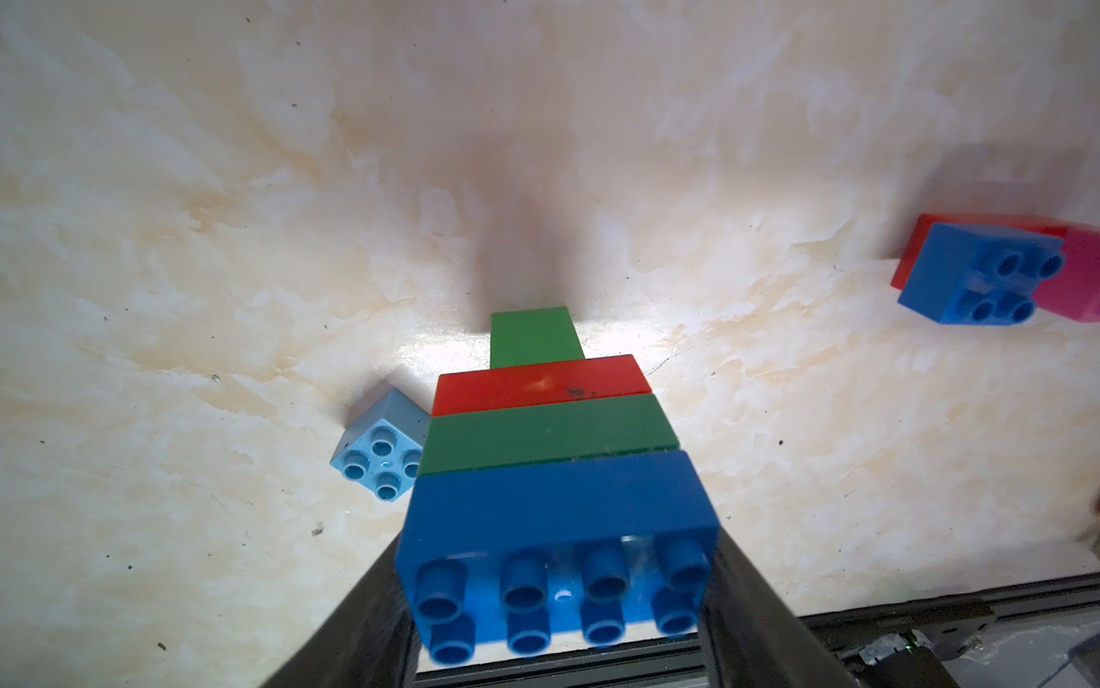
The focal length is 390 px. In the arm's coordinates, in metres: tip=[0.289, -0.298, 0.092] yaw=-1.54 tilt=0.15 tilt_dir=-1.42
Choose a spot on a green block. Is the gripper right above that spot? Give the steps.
Green block: pixel (590, 428)
Spot straight below the gripper: (552, 551)
Gap right in the picture ≈ 0.013 m
Gap up in the picture ≈ 0.024 m
Picture right, in the arm's axes = (cos(yaw), sin(yaw)) = (cos(-1.54), sin(-1.54)) = (0.031, -1.000)
Picture up, in the arm's axes = (-sin(yaw), cos(yaw)) = (1.000, 0.031)
Move = gap right × picture right + gap up × picture up = 0.013 × (0.031, -1.000) + 0.024 × (1.000, 0.031) = (0.024, -0.012) m
Goal = tip + move = (0.289, -0.298) + (0.024, -0.012) = (0.313, -0.310) m
Length of the move = √(0.024² + (-0.012)²) = 0.027 m
Lined up (within 0.02 m)? 0.027 ≥ 0.02, so no
